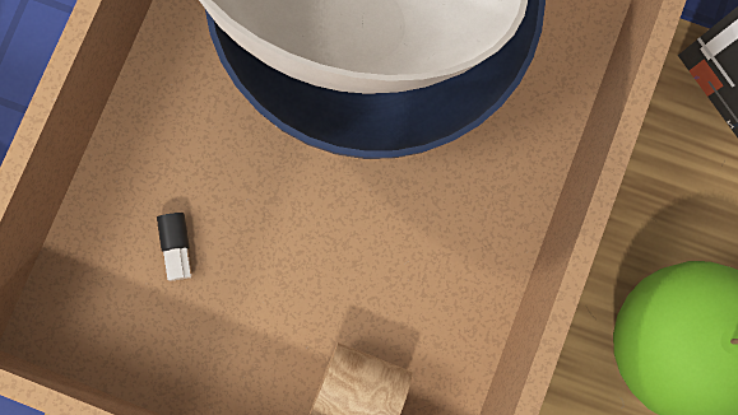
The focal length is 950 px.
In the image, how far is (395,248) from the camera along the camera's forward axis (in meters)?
0.494

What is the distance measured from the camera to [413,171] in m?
0.502

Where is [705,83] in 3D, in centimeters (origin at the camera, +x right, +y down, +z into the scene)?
(18.0, -6.7, 51.7)

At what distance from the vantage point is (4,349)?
47.1cm

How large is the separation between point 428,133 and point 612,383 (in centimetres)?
16.2

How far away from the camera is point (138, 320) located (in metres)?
0.478

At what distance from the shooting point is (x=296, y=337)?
483 millimetres

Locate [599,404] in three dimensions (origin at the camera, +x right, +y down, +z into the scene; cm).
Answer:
(11.9, 10.2, 49.2)

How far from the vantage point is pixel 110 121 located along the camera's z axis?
494mm

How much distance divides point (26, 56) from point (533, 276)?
0.291 m

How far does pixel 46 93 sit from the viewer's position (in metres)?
0.421

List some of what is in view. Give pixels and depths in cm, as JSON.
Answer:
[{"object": "cylinder", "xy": [361, 395], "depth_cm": 44.2}, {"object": "plug", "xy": [175, 245], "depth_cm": 47.2}]

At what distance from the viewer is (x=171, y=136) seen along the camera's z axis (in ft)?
1.625
